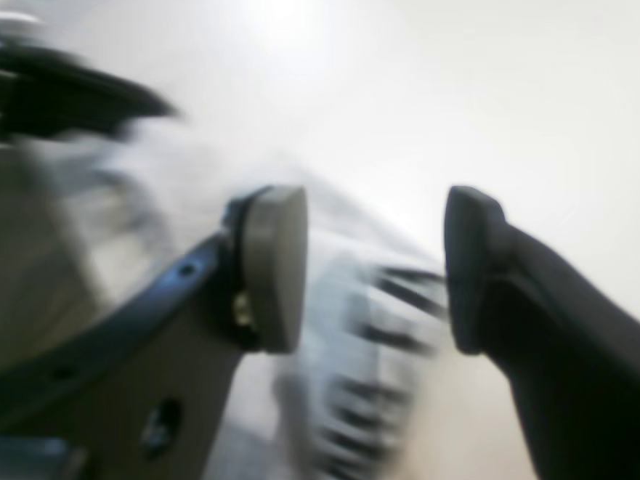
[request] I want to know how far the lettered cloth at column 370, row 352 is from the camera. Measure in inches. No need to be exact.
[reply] Approximately 9 in
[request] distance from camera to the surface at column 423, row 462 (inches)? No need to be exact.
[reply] Approximately 8 in
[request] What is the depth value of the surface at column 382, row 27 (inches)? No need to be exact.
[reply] Approximately 12 in
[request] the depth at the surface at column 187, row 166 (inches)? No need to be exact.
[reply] Approximately 13 in
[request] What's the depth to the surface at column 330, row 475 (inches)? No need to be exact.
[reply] Approximately 9 in
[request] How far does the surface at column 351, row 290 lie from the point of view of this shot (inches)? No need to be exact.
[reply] Approximately 10 in
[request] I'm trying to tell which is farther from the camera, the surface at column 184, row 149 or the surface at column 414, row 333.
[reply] The surface at column 184, row 149
